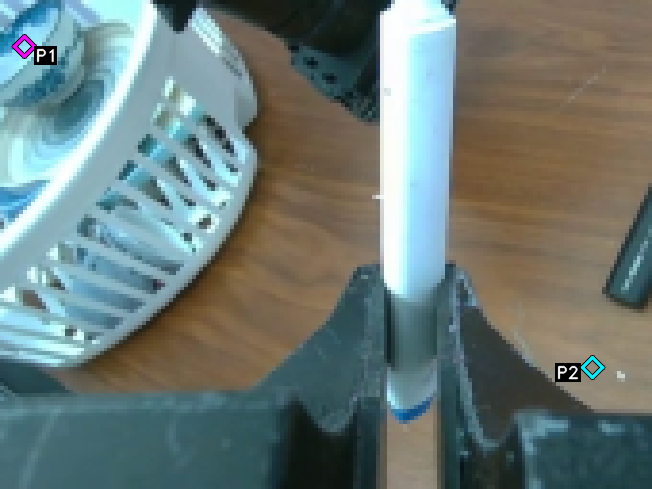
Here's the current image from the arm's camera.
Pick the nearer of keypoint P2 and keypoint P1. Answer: Keypoint P2.
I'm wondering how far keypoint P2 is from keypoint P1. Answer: 596 millimeters.
